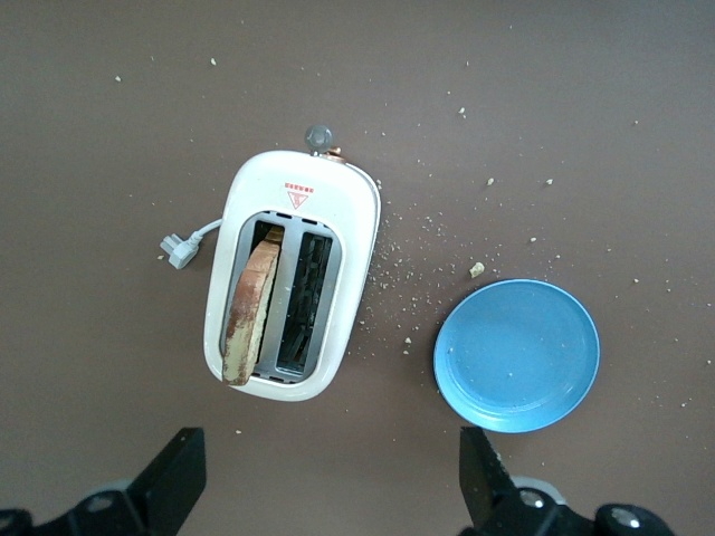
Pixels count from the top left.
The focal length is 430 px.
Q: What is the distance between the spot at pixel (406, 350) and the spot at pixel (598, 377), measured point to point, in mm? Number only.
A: 246
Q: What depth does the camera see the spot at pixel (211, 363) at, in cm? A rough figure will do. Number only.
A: 39
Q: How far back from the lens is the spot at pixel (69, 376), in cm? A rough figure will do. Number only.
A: 57
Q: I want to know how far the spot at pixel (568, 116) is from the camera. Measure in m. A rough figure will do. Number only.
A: 0.48
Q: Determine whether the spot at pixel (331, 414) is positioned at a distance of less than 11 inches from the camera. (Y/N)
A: N
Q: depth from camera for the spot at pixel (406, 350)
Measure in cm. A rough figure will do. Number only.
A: 55
